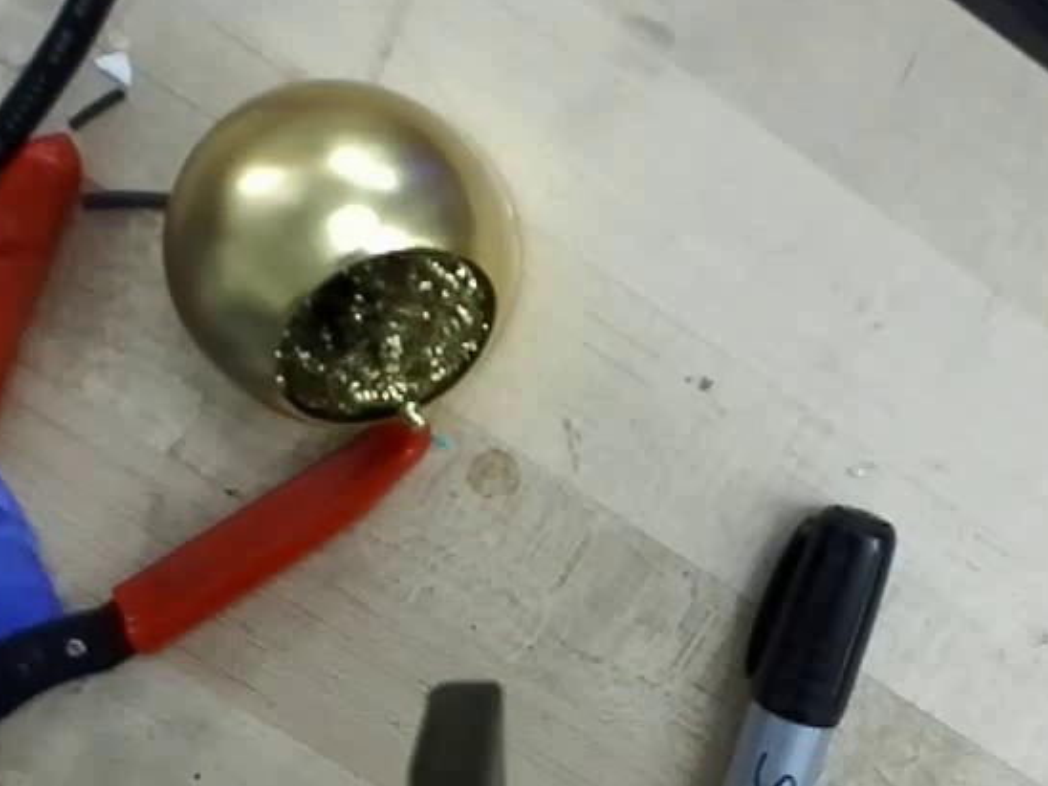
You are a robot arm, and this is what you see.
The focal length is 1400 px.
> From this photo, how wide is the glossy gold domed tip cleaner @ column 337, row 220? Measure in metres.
0.066 m
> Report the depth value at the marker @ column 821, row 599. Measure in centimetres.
32.1 cm
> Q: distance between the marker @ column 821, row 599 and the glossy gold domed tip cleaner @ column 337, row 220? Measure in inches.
5.4 in
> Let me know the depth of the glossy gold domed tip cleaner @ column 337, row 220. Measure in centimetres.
24.9 cm
